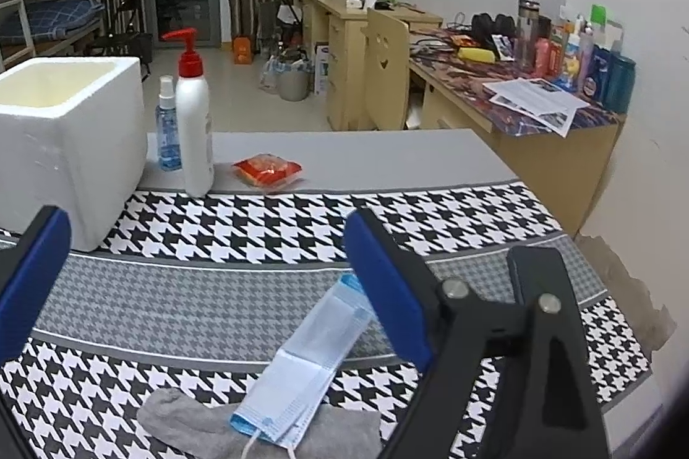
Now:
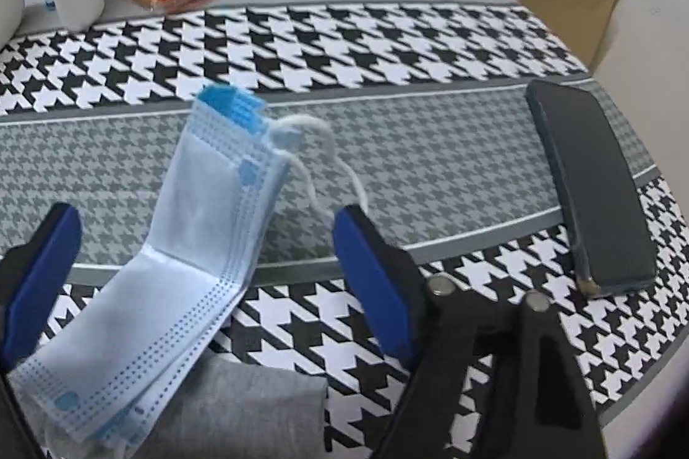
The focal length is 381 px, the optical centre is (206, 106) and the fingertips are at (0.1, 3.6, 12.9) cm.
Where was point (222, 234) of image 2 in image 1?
[336, 342]
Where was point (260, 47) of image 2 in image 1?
[334, 228]
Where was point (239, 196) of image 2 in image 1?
[353, 323]
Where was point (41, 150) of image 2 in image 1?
[191, 289]
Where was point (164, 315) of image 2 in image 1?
[299, 384]
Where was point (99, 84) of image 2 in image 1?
[226, 245]
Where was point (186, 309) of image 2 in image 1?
[308, 381]
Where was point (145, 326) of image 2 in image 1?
[292, 389]
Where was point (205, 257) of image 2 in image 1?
[319, 355]
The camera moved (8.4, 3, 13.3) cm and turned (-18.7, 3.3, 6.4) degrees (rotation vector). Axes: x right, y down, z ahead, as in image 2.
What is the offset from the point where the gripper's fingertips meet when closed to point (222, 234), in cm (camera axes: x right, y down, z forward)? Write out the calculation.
Same point in image 1: (336, 342)
Lens distortion: too large to triangulate
Depth by eye ≈ 12.8 cm
Right of the camera ≈ 0.6 cm
Down from the camera ≈ 4.5 cm
From the fingertips = (right, down, depth) - fingertips = (0.6, 4.5, 12.8) - (0.1, 3.6, 12.9) = (0.5, 0.9, -0.1) cm
If I closed now, would that point be between the fingertips? yes
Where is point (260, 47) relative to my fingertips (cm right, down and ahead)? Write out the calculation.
Same point in image 1: (334, 228)
Lens distortion: too large to triangulate
Depth by eye ≈ 27.5 cm
Right of the camera = (x - centre x) · depth / focal length = (260 - 206) · 27.5 / 381 = 3.9 cm
Down from the camera = (y - centre y) · depth / focal length = (47 - 106) · 27.5 / 381 = -4.3 cm
From the fingertips = (right, down, depth) - fingertips = (3.9, -4.3, 27.5) - (0.1, 3.6, 12.9) = (3.8, -7.9, 14.6) cm
If I closed now, would that point be between the fingertips? no
